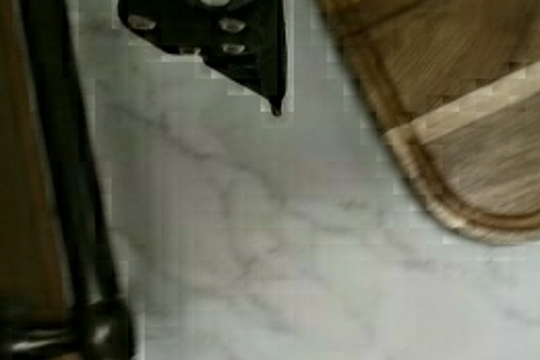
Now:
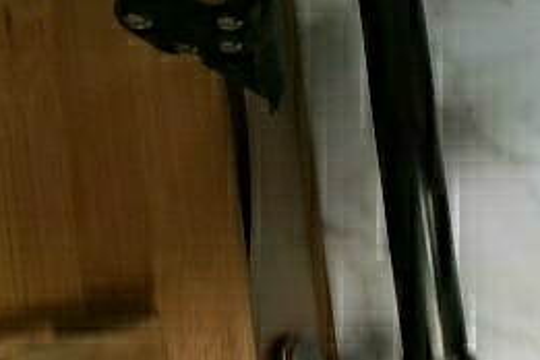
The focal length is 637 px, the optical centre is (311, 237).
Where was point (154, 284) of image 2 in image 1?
out of view
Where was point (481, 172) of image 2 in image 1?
[175, 168]
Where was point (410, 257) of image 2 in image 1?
[73, 231]
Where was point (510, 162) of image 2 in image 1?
[195, 159]
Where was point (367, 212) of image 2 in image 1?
hidden
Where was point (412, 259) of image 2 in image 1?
[75, 233]
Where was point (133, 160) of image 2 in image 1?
out of view
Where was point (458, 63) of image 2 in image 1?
[153, 83]
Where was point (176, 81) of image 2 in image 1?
out of view
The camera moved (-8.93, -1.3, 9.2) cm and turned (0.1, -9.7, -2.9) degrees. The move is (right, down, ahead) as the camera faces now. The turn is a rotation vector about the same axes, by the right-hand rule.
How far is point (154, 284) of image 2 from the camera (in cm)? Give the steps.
Same point in image 1: out of view, so can't triangulate
Estimated depth ≈ 17.9 cm
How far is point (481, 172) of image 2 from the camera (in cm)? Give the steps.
Same point in image 1: (175, 168)
Lens distortion: small
Without the rotation = (175, 168) rotated by (-0.1, 9.7, 2.9) degrees = (288, 167)
Disparity in x = 288 − 481 = -193 px
Pixels from centre = 288 − 311 = -23 px
Depth = (focal length × move right − pixels from centre × move ahead) / disparity = (637 × (-8.93) − (-23) × 9.2) / (-193) = (-5688.41 − (-211.6)) / (-193) = -5476.81 / (-193) = 28.4 cm
